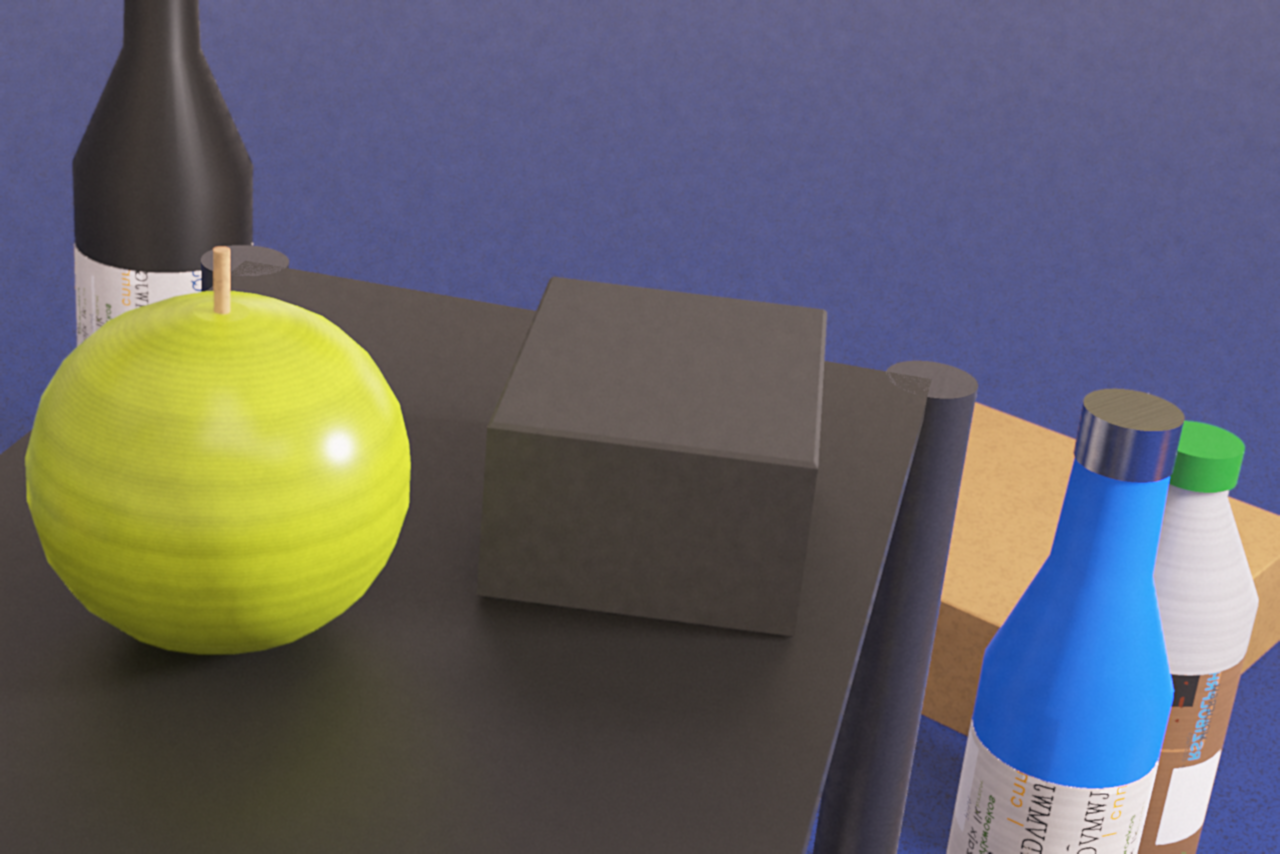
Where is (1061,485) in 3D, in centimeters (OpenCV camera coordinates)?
(19.9, 2.8, 95.3)

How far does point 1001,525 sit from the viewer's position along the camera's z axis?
90.9 cm

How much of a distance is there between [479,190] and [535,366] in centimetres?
110.4

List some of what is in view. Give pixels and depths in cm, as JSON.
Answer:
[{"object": "box", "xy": [656, 457], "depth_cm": 33.3}]

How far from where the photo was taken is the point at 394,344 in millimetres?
445

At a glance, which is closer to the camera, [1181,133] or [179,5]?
[179,5]

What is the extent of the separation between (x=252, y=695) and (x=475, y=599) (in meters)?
0.048

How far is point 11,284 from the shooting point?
3.973ft

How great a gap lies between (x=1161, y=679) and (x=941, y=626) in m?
0.225

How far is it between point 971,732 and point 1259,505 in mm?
493

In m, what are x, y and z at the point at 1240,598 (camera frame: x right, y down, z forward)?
(0.208, 0.059, 0.698)

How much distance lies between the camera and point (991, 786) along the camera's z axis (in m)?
0.640

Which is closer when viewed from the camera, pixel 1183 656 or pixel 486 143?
pixel 1183 656

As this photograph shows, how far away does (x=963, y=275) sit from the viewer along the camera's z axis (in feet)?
4.504

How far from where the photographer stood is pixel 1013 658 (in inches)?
24.69

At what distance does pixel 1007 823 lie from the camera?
63.8 centimetres

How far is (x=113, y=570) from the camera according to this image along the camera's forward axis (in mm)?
299
